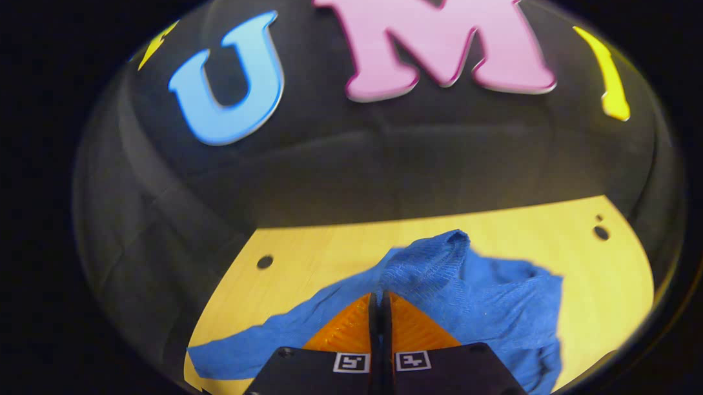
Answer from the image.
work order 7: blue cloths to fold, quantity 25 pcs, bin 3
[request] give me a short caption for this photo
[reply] gripper reaching for a crumpled blue cloth
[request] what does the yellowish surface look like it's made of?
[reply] wood, by the look of it
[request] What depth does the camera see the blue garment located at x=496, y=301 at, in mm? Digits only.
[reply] 219
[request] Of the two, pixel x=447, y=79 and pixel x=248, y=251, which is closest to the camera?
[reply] pixel x=447, y=79
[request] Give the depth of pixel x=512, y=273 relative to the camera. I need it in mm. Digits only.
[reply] 249
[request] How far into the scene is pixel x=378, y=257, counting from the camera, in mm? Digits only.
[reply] 415
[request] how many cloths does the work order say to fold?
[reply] 25 pcs
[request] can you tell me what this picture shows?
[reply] a gripper with orange fingertips is over a crumpled blue cloth on a light yellowish wooden surface, with big colorful letters on a dark backdrop behind it.
